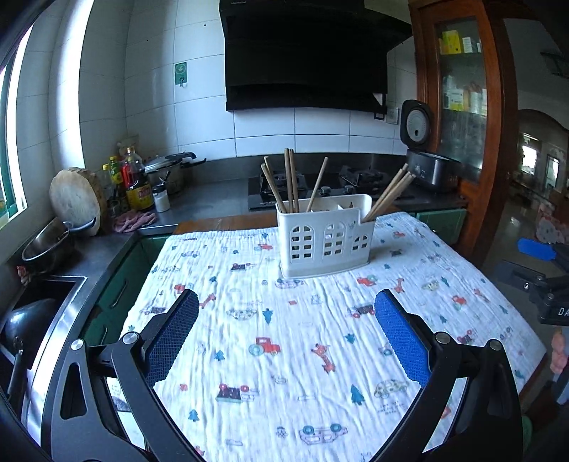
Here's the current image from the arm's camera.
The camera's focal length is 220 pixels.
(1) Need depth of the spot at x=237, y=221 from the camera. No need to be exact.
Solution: Approximately 69 cm.
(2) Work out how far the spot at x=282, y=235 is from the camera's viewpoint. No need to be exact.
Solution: Approximately 40 cm.
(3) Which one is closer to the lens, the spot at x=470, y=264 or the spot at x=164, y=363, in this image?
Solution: The spot at x=164, y=363.
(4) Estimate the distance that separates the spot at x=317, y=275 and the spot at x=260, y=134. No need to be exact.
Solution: Approximately 93 cm.
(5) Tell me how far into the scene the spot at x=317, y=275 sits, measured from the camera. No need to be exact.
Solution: Approximately 44 cm.
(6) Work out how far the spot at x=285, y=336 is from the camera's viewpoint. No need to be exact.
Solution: Approximately 31 cm.
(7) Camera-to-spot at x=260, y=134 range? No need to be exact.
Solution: Approximately 111 cm.
